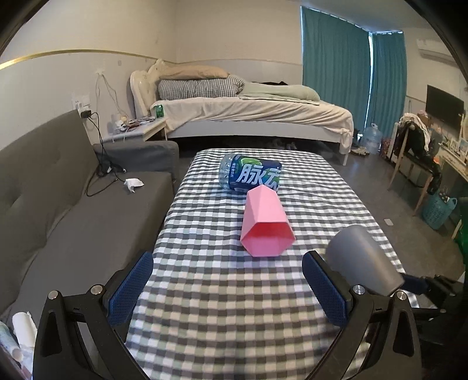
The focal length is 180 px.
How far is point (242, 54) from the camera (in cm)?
221.9
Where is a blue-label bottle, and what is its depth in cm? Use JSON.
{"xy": [251, 173], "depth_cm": 30.8}
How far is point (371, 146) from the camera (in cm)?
204.0
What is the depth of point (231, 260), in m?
0.23
